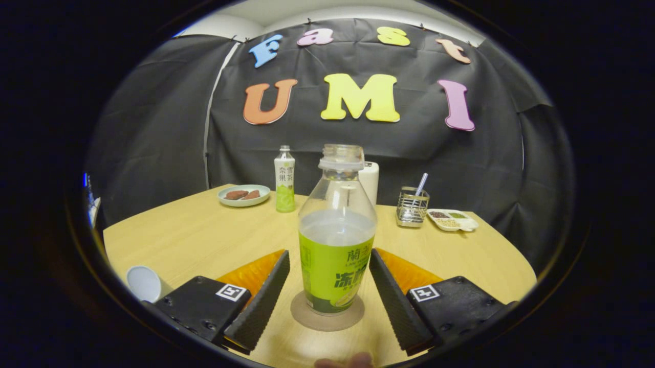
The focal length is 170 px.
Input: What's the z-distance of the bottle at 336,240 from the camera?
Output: roughly 11.0 cm
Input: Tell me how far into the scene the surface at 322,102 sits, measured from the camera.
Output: roughly 62.2 cm
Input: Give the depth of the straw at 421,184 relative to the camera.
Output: roughly 46.7 cm
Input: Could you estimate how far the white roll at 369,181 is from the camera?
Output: roughly 39.6 cm
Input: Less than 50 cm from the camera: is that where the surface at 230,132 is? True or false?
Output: false
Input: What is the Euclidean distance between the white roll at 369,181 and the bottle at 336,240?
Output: roughly 30.4 cm
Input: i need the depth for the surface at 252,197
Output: roughly 55.2 cm
